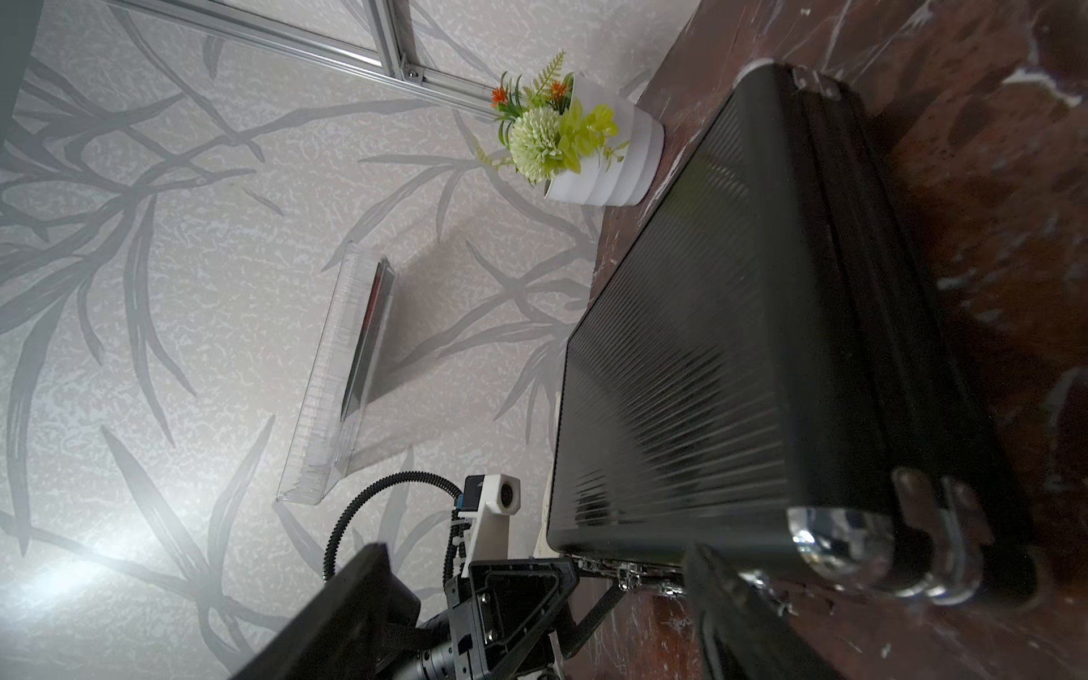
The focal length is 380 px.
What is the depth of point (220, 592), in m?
0.610
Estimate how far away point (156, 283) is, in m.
0.605
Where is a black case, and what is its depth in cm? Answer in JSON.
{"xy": [776, 428], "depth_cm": 12.5}
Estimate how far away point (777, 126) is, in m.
0.159
